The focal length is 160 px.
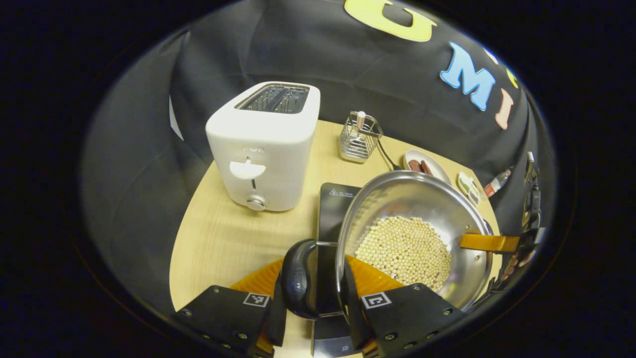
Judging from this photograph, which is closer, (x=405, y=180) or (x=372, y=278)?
(x=372, y=278)

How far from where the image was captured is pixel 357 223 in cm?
17.9

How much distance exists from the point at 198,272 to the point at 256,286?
13.7cm

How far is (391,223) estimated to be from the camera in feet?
0.70

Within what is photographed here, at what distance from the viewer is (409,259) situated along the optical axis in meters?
0.17

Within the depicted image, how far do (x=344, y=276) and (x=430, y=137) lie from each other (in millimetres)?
650

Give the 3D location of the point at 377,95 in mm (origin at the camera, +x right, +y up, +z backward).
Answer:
(186, 309, -391)

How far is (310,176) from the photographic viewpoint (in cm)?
28.3

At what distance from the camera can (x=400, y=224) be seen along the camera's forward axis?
0.21m

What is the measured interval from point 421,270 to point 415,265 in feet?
0.06

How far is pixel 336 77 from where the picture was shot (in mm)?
358

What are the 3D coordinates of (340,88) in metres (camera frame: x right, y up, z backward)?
(0.069, 0.318, -0.387)

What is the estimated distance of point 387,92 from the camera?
1.239ft

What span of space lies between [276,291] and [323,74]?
51.1 cm

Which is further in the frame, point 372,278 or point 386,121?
point 386,121

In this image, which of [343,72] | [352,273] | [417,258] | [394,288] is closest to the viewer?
[394,288]

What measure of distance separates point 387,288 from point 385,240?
129mm

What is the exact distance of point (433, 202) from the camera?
0.22 metres

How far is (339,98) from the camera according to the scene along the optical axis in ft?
1.35

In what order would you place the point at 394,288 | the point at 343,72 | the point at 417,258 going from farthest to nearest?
the point at 343,72
the point at 417,258
the point at 394,288

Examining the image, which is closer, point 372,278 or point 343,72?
point 372,278

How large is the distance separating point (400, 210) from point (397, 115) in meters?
0.40

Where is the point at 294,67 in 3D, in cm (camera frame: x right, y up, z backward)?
(-6.5, 37.2, -32.8)
